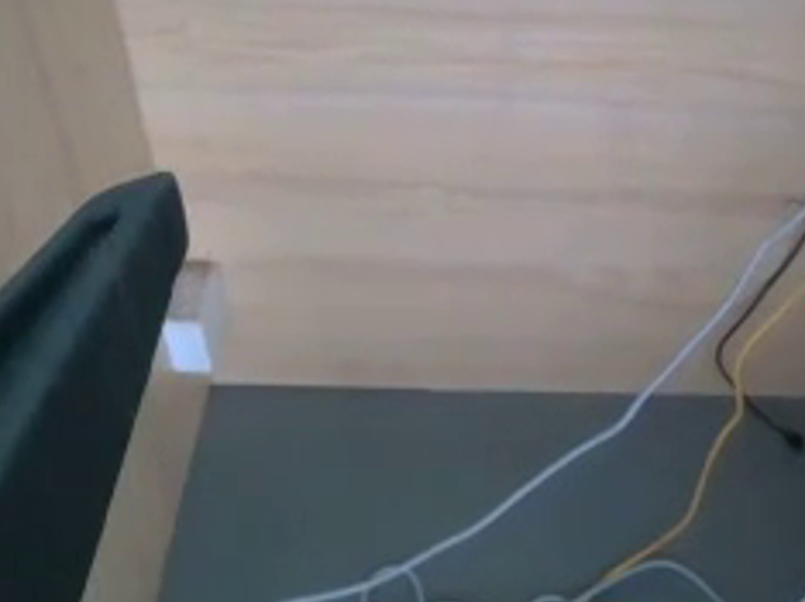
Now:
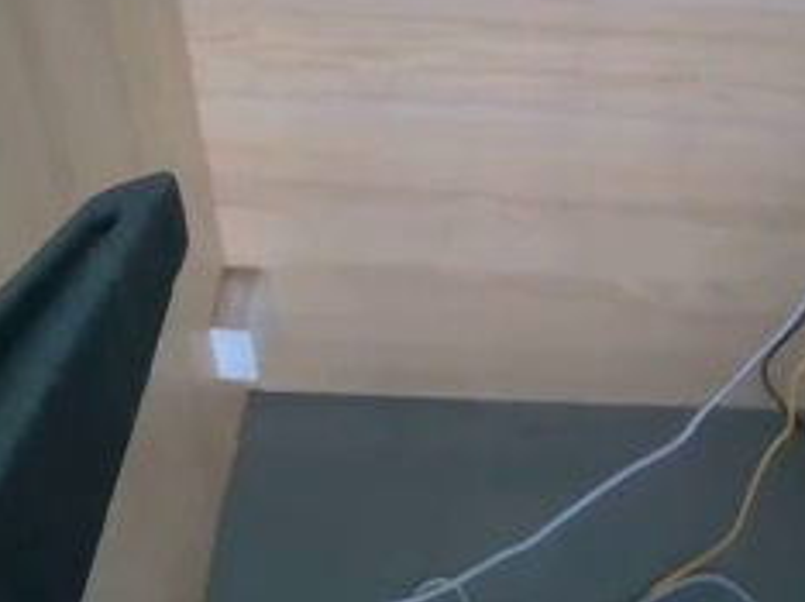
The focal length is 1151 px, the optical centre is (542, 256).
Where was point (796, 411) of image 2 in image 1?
[745, 395]
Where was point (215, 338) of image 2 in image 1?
[167, 332]
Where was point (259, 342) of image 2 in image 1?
[212, 335]
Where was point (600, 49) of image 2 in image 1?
[531, 35]
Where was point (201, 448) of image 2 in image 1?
[150, 438]
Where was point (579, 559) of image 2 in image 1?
[533, 545]
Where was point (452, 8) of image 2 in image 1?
out of view
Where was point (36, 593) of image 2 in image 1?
on the gripper
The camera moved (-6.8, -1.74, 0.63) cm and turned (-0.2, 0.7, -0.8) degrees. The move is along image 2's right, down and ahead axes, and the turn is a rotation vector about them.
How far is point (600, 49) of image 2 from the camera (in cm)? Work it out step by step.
Match in image 1: (531, 35)
Lens distortion: small
With the camera's turn undone = (531, 35) rotated by (0.2, -0.7, 0.8) degrees = (520, 31)
Disparity in x = 520 - 600 = -80 px
Pixels from centre = 520 - 542 = -22 px
Depth = (focal length * move right - pixels from centre * move ahead) / disparity = (1151 * (-6.8) - (-22) * 0.63) / (-80) = (-7826.8 - (-13.86)) / (-80) = -7812.94 / (-80) = 97.7 cm
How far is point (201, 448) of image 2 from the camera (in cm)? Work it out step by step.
Match in image 1: (150, 438)
Lens distortion: small
With the camera's turn undone = (150, 438) rotated by (0.2, -0.7, 0.8) degrees = (132, 429)
Disparity in x = 132 - 201 = -69 px
Pixels from centre = 132 - 542 = -410 px
Depth = (focal length * move right - pixels from centre * move ahead) / disparity = (1151 * (-6.8) - (-410) * 0.63) / (-69) = (-7826.8 - (-258.3)) / (-69) = -7568.5 / (-69) = 109.7 cm
